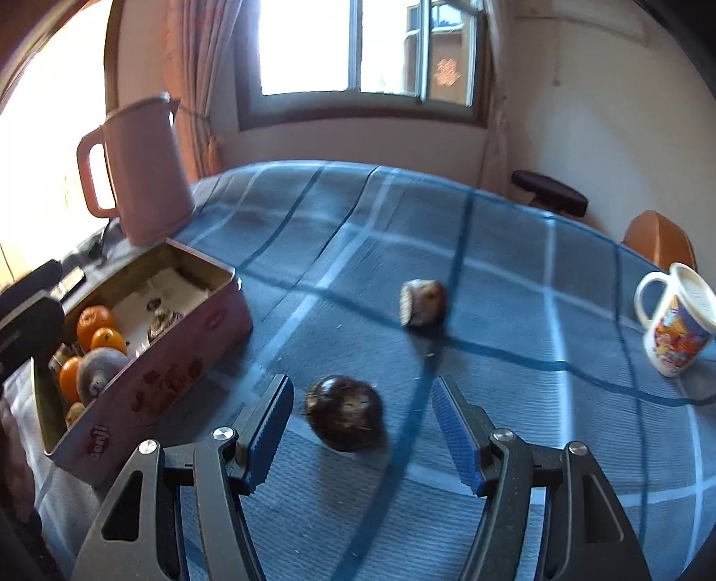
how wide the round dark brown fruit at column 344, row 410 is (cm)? 3.9 cm
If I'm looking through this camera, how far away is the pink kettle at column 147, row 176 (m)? 0.279 m
